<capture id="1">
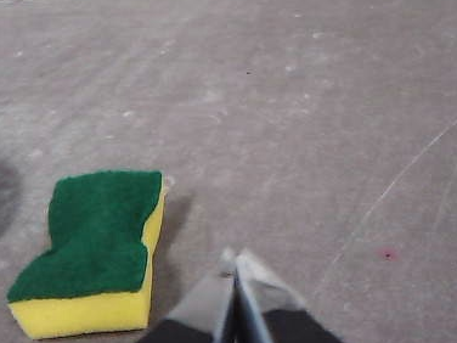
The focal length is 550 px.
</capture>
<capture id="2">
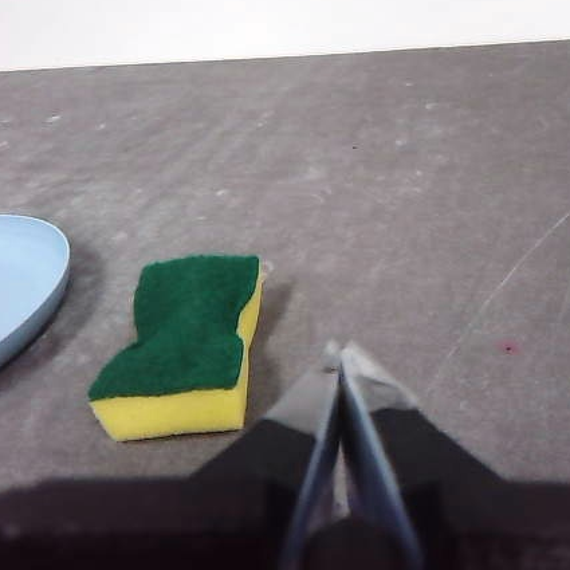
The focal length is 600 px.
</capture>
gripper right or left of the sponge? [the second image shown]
Right
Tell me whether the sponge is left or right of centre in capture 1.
Left
